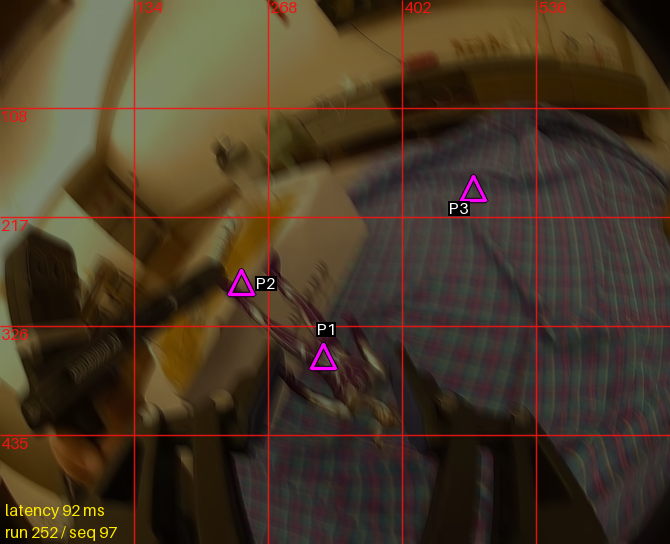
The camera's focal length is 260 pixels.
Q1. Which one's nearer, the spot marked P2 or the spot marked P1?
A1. The spot marked P1

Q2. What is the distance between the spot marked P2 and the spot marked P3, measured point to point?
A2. 16.5 inches

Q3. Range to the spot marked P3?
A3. 12.3 inches

